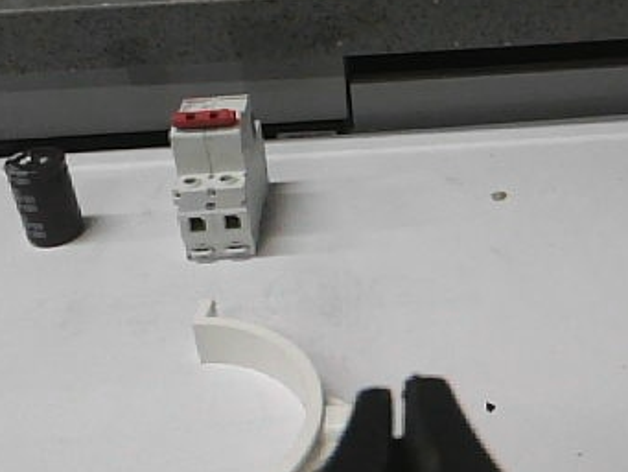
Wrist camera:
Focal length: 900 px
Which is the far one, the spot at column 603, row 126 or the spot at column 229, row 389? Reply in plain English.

The spot at column 603, row 126.

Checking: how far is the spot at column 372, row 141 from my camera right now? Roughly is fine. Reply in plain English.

Depth: 23 inches.

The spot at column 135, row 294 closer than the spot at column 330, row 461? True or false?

False.

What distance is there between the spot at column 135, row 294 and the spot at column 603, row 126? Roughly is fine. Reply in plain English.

About 12 inches.

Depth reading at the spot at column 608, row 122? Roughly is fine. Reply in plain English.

22 inches from the camera.

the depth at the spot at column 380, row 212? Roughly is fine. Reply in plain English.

20 inches.

